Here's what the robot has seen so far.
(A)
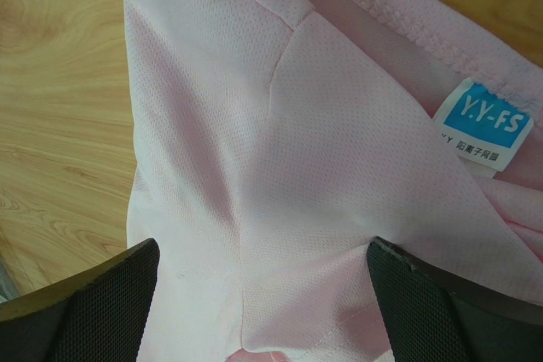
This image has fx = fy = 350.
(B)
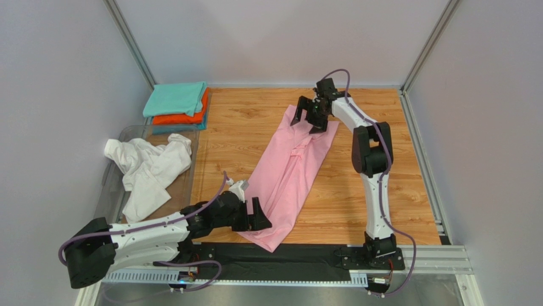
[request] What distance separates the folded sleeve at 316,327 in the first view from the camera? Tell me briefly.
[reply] It's about 6.3 inches away.
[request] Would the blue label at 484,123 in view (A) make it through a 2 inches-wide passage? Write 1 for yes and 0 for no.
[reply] 1
